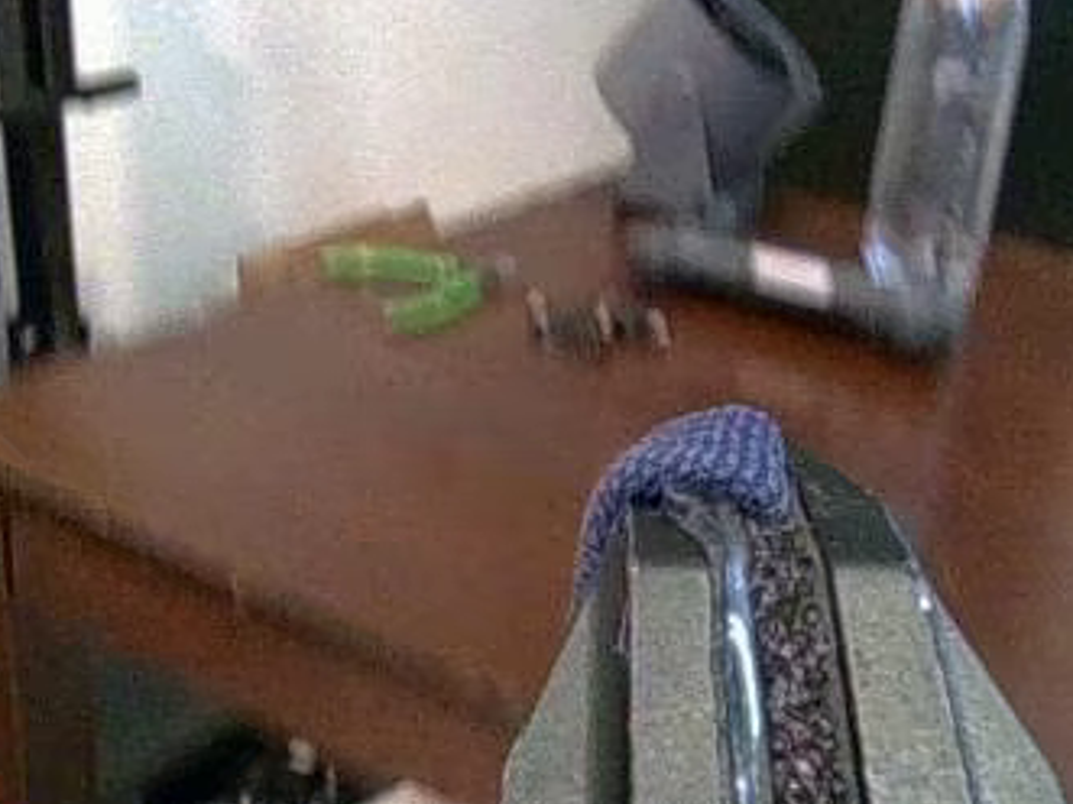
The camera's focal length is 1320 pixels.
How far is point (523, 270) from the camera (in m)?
0.79
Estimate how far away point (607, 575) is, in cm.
8.7
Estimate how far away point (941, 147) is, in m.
0.79
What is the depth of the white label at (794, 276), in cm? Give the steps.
Actual span ≈ 4.6 cm
Edges: (750, 265), (832, 286)
Span in pixels = √((832 - 750)² + (286 - 265)²) = 85 px
Depth = focal length × actual span / span in pixels = 1320 × 4.6 / 85 = 71.4 cm
